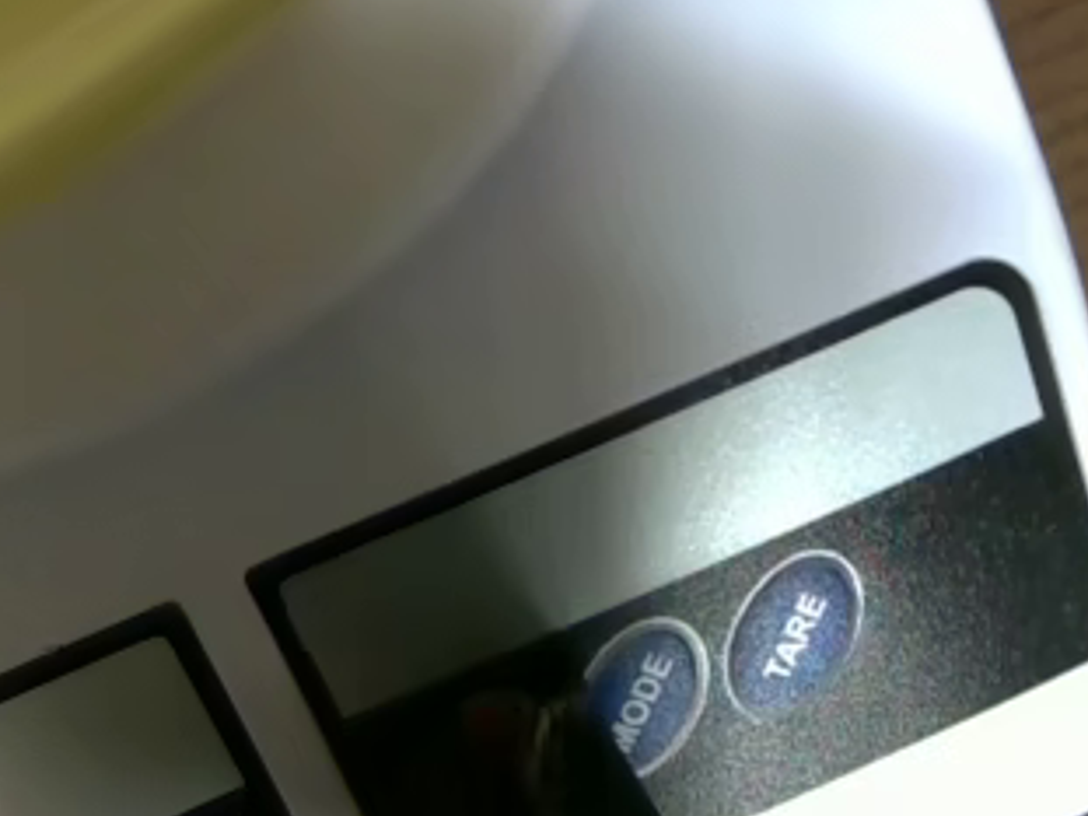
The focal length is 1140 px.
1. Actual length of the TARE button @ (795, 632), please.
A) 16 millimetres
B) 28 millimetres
A) 16 millimetres
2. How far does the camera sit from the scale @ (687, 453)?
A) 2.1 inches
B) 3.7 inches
B) 3.7 inches
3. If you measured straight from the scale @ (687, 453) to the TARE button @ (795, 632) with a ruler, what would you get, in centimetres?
1.9 centimetres
